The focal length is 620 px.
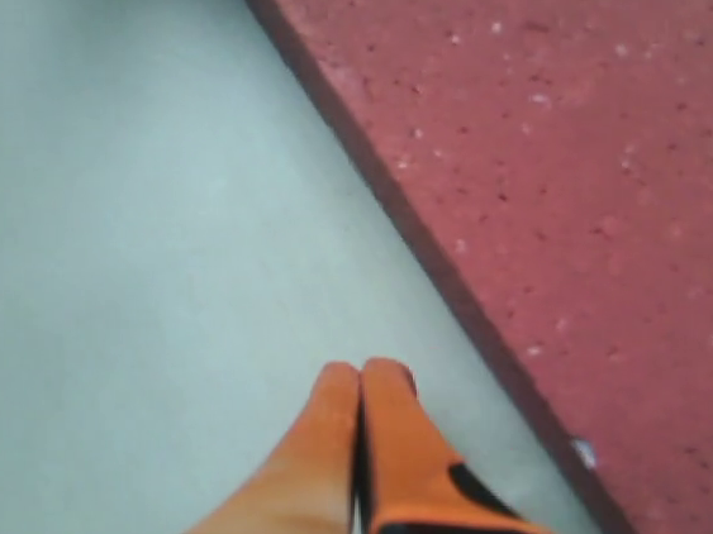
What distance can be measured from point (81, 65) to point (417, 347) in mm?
114

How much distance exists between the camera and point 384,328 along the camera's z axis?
15.7 centimetres

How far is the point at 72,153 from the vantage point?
0.16 metres

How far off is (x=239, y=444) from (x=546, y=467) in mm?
75

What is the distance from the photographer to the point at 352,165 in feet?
0.52

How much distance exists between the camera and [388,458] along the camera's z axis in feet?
0.27

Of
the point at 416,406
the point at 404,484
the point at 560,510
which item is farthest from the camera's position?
the point at 560,510

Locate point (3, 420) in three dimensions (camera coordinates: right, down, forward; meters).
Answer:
(-0.088, 0.038, 0.161)

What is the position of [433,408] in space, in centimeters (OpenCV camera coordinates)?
(1.9, 3.5, 15.5)

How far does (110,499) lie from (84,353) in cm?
3.6

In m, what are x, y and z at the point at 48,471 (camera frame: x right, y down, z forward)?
(-0.076, 0.050, 0.160)

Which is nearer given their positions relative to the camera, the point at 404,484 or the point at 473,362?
the point at 404,484

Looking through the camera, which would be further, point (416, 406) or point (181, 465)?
point (181, 465)

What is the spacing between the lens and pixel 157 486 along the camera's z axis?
158mm

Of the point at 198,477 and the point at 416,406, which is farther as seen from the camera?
the point at 198,477

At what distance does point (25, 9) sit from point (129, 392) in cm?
10.4

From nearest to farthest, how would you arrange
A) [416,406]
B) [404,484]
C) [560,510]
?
[404,484] < [416,406] < [560,510]

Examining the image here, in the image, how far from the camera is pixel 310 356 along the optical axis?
158mm

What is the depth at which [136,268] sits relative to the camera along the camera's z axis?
0.527 feet

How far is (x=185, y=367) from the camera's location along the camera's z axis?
159 millimetres

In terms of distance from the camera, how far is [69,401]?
16.0 centimetres

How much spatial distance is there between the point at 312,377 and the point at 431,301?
0.116 feet

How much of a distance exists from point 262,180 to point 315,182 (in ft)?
0.04
